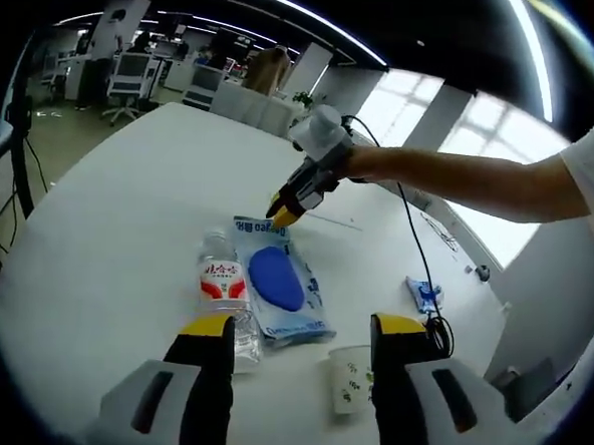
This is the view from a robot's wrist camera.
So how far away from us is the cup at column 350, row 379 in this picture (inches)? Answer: I'd say 6.7in.
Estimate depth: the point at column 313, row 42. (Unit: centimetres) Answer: The depth is 417.0cm.
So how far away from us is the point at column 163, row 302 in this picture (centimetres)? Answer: Depth: 18.8cm.
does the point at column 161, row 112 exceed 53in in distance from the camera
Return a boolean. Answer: false
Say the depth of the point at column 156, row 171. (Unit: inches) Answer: It's 13.5in away.
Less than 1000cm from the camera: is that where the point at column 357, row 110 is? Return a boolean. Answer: true
